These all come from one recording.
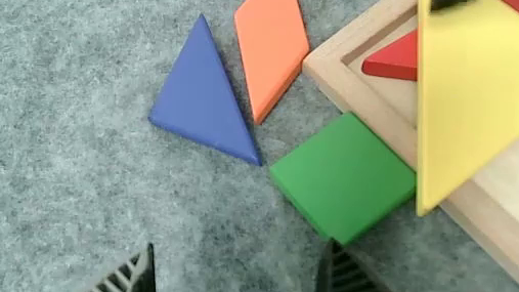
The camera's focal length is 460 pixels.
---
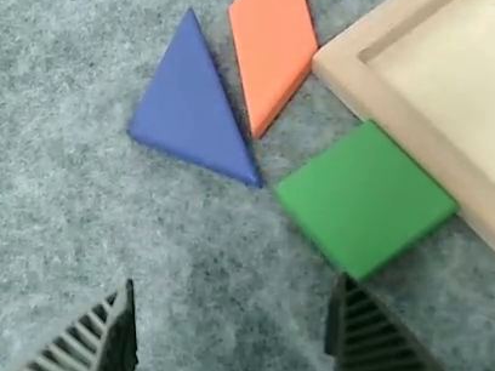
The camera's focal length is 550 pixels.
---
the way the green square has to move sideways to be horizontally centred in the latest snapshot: left.
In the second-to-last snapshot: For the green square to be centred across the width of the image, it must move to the left.
